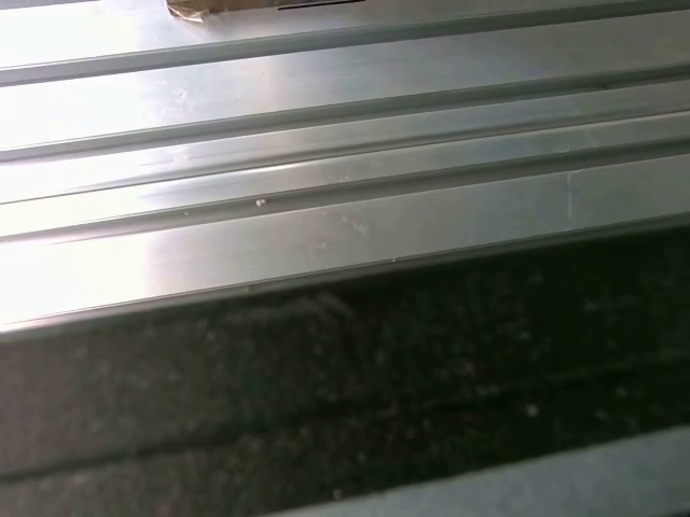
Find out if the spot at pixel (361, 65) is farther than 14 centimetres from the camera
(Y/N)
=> Y
